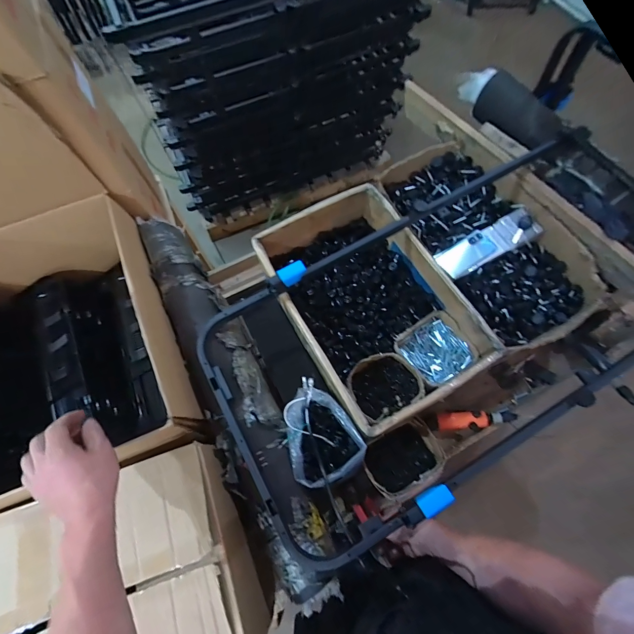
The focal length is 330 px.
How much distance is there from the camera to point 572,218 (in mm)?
772

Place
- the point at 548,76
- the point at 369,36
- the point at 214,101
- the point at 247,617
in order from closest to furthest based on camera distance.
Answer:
the point at 247,617 → the point at 548,76 → the point at 214,101 → the point at 369,36

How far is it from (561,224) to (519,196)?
0.149 metres

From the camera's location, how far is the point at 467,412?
2.659 feet

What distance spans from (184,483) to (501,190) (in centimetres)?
105.4

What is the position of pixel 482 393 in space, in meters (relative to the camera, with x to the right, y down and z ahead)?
(0.426, 0.198, 0.860)

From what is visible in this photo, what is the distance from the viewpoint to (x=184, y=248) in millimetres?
804

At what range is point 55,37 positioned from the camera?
630mm

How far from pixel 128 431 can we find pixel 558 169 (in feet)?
4.305

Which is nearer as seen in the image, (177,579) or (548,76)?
(177,579)

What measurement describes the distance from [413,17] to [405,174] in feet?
2.498

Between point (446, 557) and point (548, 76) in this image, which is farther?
point (548, 76)

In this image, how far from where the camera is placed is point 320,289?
2.783ft

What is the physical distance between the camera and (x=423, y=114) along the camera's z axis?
1.047 m

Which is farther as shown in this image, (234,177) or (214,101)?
(234,177)

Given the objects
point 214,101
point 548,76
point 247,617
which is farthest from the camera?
point 214,101

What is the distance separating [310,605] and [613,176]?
3.558 feet

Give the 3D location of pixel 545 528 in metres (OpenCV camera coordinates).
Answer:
(0.950, 0.883, 1.389)

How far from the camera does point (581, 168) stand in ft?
3.040

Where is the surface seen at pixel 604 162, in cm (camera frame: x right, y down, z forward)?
(68.3, -36.6, 79.1)

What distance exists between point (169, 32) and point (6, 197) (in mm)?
711

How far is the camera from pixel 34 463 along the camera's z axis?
43.2cm

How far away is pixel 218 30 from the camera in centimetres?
106.1
